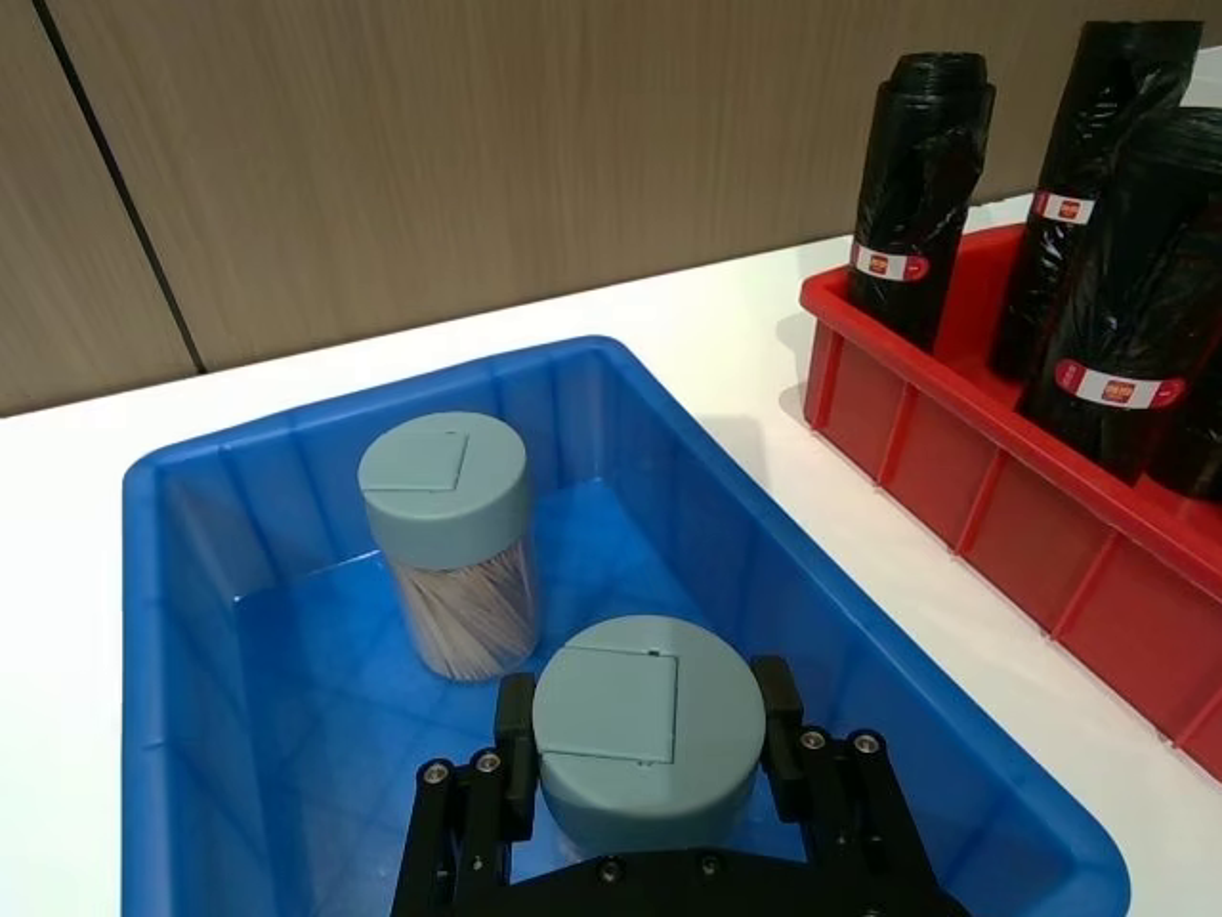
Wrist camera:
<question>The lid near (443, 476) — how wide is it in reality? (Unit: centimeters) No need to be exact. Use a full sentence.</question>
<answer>The lid near (443, 476) measures 4 centimeters across.</answer>
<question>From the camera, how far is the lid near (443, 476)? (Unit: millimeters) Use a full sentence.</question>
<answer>Relative to the camera, the lid near (443, 476) sits at a depth of 211 millimeters.</answer>
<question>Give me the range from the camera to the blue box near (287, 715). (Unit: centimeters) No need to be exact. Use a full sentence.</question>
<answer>Relative to the camera, the blue box near (287, 715) sits at a depth of 24 centimeters.</answer>
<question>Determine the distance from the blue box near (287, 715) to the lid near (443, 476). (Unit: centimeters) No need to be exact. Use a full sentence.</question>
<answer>The actual distance between the blue box near (287, 715) and the lid near (443, 476) is close to 10 centimeters.</answer>
